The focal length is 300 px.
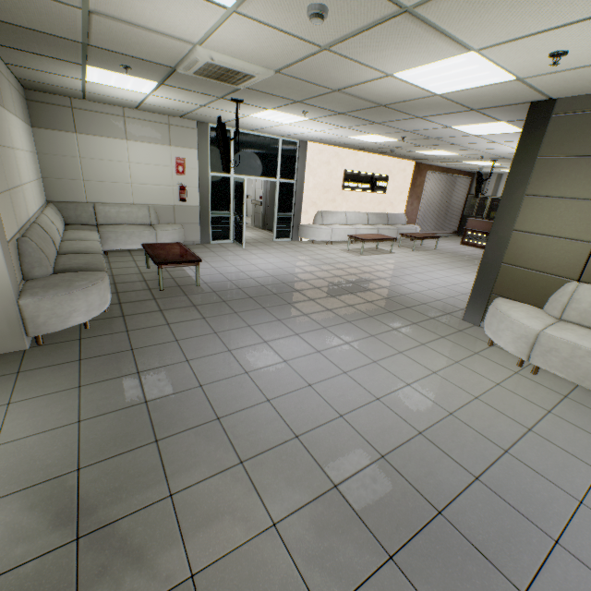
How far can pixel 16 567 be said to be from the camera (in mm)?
1541

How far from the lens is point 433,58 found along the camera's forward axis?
301 cm

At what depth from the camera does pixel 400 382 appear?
10.9 ft

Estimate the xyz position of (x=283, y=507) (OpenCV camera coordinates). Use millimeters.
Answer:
(-82, 1392, 1941)

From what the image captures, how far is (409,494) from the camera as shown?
2.10m

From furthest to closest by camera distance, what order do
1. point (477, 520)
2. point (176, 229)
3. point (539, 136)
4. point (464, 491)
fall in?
point (176, 229) > point (539, 136) > point (464, 491) > point (477, 520)

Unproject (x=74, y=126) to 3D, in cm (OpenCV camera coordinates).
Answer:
(-494, -379, 660)

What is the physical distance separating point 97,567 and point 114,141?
8.21 metres

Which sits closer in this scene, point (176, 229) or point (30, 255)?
point (30, 255)

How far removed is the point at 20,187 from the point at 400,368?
5862mm

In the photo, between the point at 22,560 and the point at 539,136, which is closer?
the point at 22,560

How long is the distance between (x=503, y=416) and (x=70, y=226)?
861 cm

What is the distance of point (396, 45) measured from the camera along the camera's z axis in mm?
2816

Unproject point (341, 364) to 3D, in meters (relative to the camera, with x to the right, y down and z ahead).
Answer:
(0.55, 0.83, 3.57)

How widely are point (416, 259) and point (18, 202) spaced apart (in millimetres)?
9502

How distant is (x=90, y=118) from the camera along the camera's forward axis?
22.0 ft

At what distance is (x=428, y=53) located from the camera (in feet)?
9.53

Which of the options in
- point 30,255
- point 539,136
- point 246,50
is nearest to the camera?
point 246,50

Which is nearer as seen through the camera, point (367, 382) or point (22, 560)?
point (22, 560)

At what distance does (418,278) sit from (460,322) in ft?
8.57

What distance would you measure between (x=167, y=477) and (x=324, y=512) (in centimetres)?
110

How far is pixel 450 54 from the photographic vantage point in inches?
113

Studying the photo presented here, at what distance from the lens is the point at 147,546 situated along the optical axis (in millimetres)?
1677
